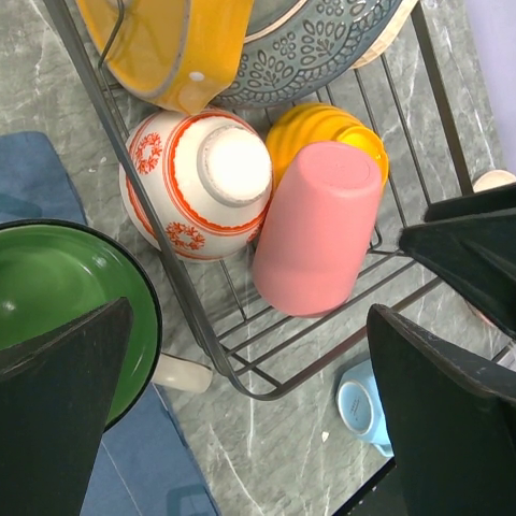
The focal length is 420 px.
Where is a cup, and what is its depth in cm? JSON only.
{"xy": [319, 223], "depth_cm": 24.4}
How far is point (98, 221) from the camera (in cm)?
29.4
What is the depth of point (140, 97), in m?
0.25
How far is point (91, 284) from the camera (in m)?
0.27
